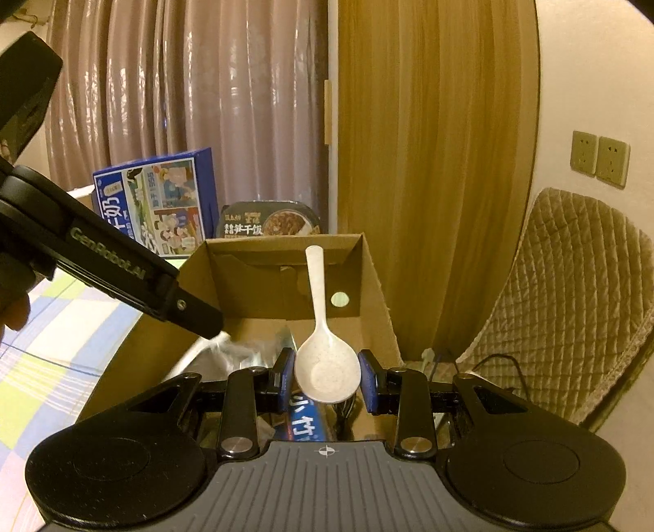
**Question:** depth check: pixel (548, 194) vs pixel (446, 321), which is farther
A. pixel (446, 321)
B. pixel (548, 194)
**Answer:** A.

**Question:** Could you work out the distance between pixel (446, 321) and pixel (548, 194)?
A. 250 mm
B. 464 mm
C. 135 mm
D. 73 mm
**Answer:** B.

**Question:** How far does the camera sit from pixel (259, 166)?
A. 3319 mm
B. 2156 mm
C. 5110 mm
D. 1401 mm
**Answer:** D.

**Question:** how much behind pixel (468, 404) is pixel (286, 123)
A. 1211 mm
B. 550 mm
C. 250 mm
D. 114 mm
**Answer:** A.

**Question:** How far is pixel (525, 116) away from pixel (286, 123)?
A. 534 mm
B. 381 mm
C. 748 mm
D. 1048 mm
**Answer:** D.

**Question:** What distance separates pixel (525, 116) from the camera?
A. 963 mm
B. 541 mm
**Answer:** B.

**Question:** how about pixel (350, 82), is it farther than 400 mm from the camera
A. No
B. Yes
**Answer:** B.

